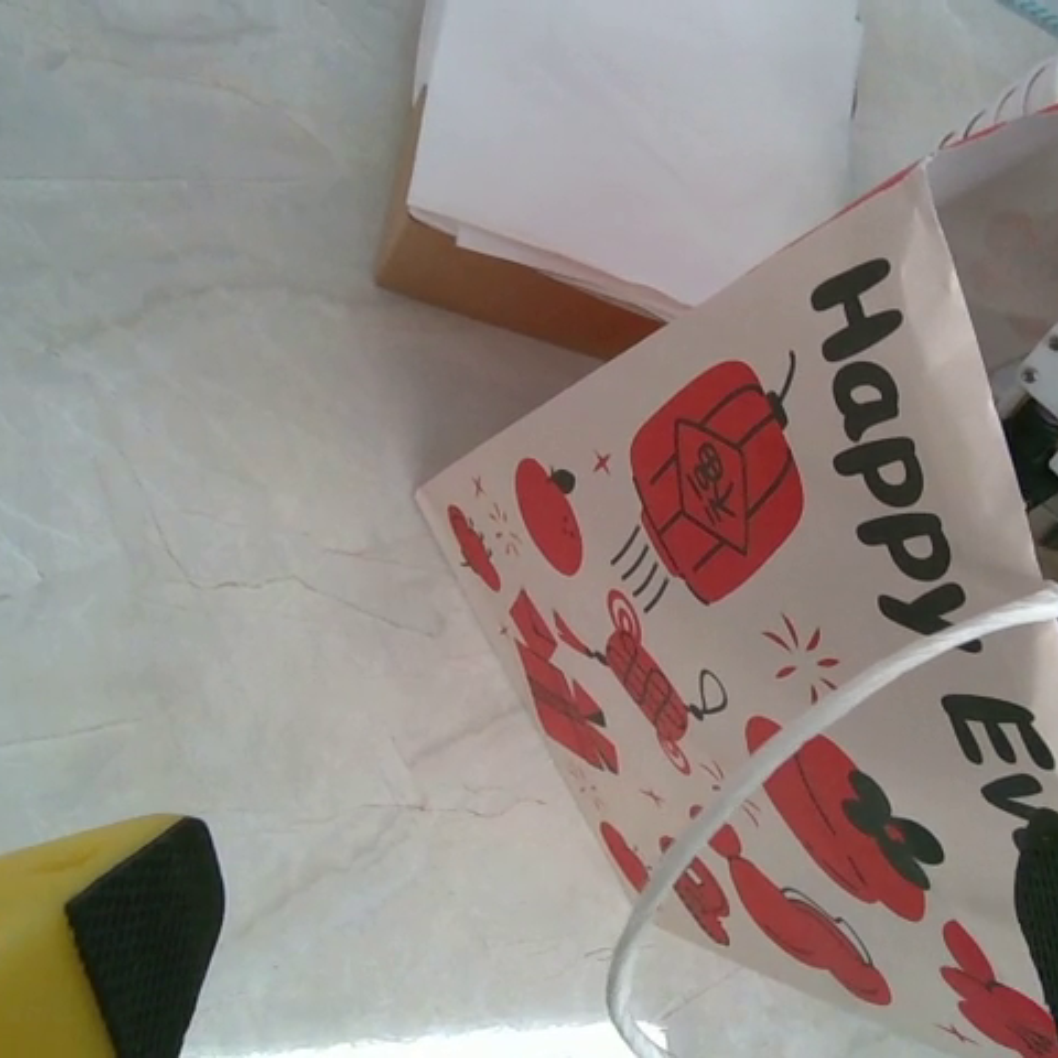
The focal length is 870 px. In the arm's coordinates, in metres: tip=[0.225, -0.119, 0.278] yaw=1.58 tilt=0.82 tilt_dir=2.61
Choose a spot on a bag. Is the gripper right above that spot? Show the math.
Bag: at (772, 497)
Where the gripper would land: (273, 768)
Gap right in the image ≈ 0.064 m
Gap up in the image ≈ 0.059 m
Image right, in the arm's axes = (cos(yaw), sin(yaw)) = (cos(1.58), sin(1.58)) = (-0.009, 1.000)
Image up, in the arm's axes = (-sin(yaw), cos(yaw)) = (-1.000, -0.009)
Move = gap right × image right + gap up × image up = 0.064 × (-0.009, 1.000) + 0.059 × (-1.000, -0.009) = (-0.060, 0.063) m
Goal = tip + move = (0.225, -0.119) + (-0.060, 0.063) = (0.165, -0.056) m
Distance to move = √((-0.060)² + 0.063²) = 0.087 m
Lined up (within 0.02 m)? 0.087 ≥ 0.02, so no
